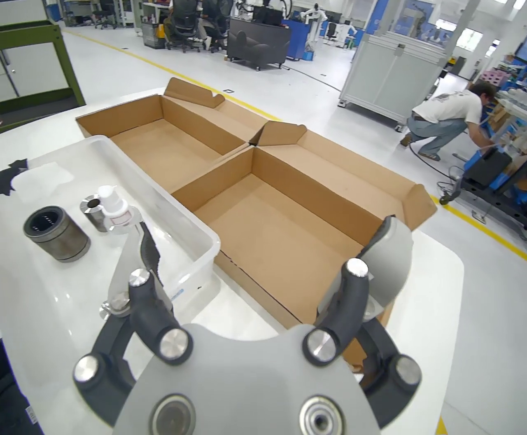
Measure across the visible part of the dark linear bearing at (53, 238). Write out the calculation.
Physical size ≈ 4.9 cm
Edge pixels: (43, 249), (72, 220)
Size in the image = √((72 - 43)² + (249 - 220)²) = 41 px
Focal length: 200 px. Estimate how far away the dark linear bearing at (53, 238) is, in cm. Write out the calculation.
Distance from the camera = focal length · physical size / size in the image = 200 · 4.9 / 41 = 23.9 cm
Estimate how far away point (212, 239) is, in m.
0.222
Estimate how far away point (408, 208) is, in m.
0.377
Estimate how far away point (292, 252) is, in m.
0.332
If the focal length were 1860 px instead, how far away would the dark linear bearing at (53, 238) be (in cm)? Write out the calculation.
Distance from the camera = focal length · physical size / size in the image = 1860 · 4.9 / 41 = 222.3 cm
